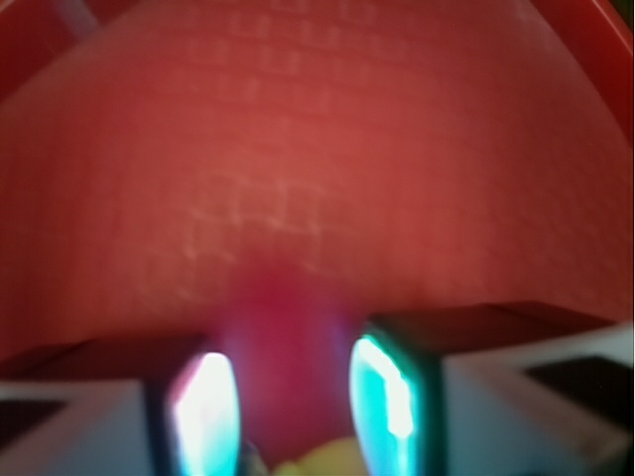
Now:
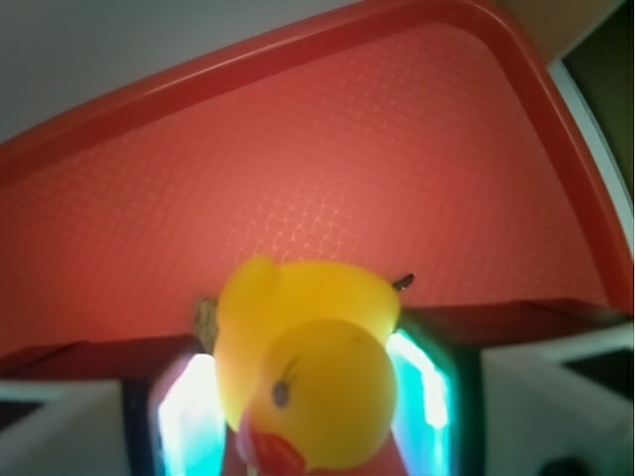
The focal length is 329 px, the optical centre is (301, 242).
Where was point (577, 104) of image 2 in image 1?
out of view
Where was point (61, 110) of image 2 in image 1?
out of view
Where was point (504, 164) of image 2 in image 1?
[553, 168]
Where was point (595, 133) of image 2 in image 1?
out of view
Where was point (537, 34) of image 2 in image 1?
out of view
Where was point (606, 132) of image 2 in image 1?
out of view
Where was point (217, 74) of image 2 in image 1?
out of view
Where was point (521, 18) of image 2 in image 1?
out of view
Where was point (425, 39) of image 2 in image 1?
out of view
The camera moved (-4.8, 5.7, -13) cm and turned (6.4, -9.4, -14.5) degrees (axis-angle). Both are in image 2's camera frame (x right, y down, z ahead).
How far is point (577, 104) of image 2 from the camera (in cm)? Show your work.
Same point in image 1: out of view, so can't triangulate
Depth ≈ 20.8 cm
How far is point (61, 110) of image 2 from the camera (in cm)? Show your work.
Same point in image 1: out of view, so can't triangulate
Depth ≈ 19.8 cm
